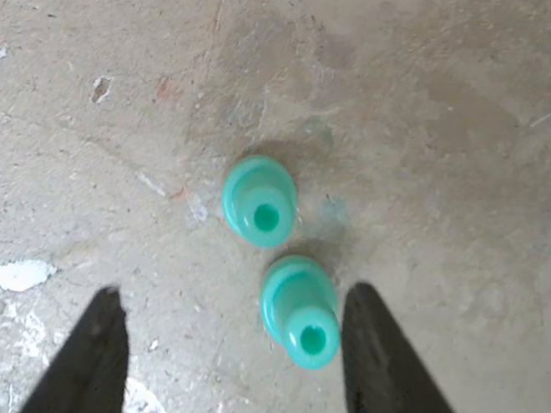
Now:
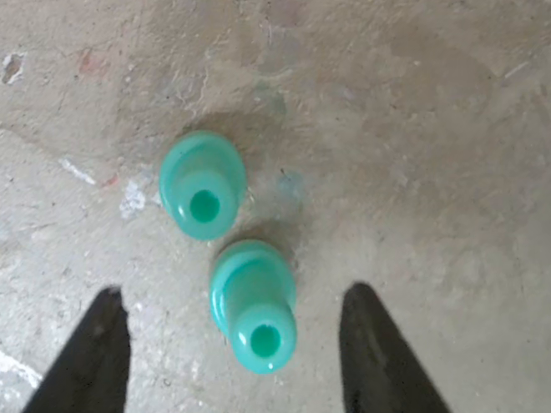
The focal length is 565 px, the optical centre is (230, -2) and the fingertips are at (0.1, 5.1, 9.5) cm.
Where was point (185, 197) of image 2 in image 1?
[249, 209]
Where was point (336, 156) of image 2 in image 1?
[376, 186]
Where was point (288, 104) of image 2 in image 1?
[335, 137]
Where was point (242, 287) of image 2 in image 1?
[291, 297]
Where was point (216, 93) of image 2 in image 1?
[273, 122]
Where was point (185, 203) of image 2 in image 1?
[250, 214]
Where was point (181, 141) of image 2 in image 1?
[241, 163]
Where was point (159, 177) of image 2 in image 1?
[221, 193]
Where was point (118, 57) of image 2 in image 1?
[190, 86]
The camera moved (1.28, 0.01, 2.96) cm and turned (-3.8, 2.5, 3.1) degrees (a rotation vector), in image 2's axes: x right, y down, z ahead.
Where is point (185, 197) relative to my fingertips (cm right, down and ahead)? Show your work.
In image 1: (249, 209)
Lens distortion: small
Corrected for the turn = (249, 209) rotated by (3.8, -2.5, -3.1) degrees = (234, 166)
Disparity in x = 234 - 185 = 49 px
Pixels from centre = 234 - 230 = 4 px
Depth = (focal length * move right - pixels from centre * move ahead) / disparity = (565 * 1.28 - 4 * 2.96) / 49 = (723.2 - 11.84) / 49 = 711.36 / 49 = 14.5 cm
Right of the camera ≈ -1.2 cm
Down from the camera ≈ 4.8 cm
From the fingertips = (right, down, depth) - fingertips = (-1.2, 4.8, 14.5) - (0.1, 5.1, 9.5) = (-1.3, -0.3, 5.0) cm
Is that point where the fingertips would close? no
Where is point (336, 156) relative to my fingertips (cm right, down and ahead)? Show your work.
In image 1: (376, 186)
Lens distortion: small
Corrected for the turn = (376, 186) rotated by (3.8, -2.5, -3.1) degrees = (356, 136)
Disparity in x = 356 - 336 = 20 px
Pixels from centre = 356 - 230 = 126 px
Depth = (focal length * move right - pixels from centre * move ahead) / disparity = (565 * 1.28 - 126 * 2.96) / 20 = (723.2 - 372.96) / 20 = 350.24 / 20 = 17.5 cm
Right of the camera ≈ 3.3 cm
Down from the camera ≈ 4.6 cm
From the fingertips = (right, down, depth) - fingertips = (3.3, 4.6, 17.5) - (0.1, 5.1, 9.5) = (3.2, -0.5, 8.0) cm
Is that point where the fingertips would close? no
